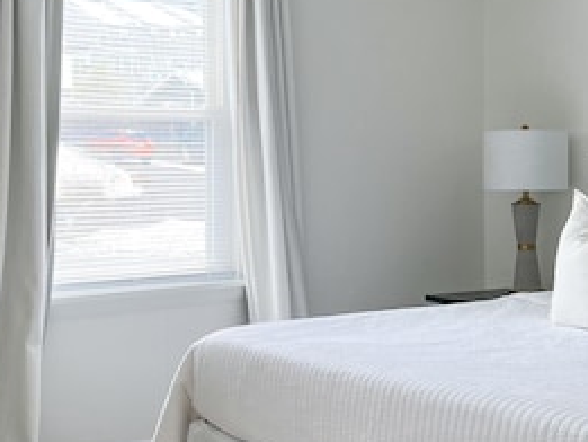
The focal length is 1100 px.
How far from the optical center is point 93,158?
13.4 feet

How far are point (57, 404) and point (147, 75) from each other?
1.26 m

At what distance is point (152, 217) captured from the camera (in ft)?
13.9

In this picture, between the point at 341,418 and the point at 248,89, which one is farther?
the point at 248,89

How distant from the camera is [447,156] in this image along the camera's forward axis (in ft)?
16.3

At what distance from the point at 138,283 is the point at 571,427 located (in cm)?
236

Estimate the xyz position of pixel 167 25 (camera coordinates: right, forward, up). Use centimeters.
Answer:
(-48, 422, 75)

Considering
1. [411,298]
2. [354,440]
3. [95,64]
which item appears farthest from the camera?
[411,298]

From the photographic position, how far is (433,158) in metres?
4.92

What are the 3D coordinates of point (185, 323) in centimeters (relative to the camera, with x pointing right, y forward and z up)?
(-42, 427, -39)

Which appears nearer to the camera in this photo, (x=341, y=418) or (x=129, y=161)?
(x=341, y=418)

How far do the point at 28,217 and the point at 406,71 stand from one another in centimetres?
186

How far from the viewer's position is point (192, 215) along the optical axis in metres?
4.33

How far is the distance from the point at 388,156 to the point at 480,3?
0.89 m

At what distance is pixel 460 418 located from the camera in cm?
235

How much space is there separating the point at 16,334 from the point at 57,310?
0.77 ft

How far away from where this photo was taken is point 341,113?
461 cm

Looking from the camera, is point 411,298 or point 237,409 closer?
point 237,409

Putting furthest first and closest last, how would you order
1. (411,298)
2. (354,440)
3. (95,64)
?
(411,298), (95,64), (354,440)

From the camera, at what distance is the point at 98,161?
13.4 feet

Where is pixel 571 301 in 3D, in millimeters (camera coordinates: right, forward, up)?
(819, 3226, -236)

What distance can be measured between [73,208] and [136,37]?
0.69 m

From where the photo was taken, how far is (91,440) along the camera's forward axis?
13.4 feet
